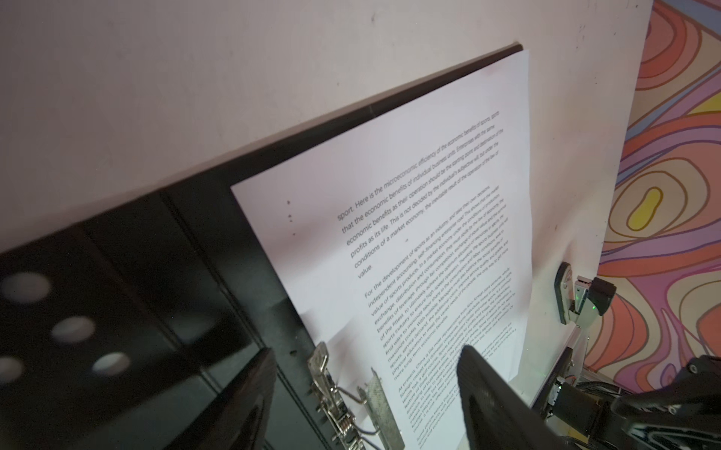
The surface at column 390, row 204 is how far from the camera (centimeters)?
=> 13.2
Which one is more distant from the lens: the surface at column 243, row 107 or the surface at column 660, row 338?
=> surface at column 660, row 338
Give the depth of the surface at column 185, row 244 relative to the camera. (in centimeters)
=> 8.1
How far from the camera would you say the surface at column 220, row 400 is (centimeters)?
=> 6.8
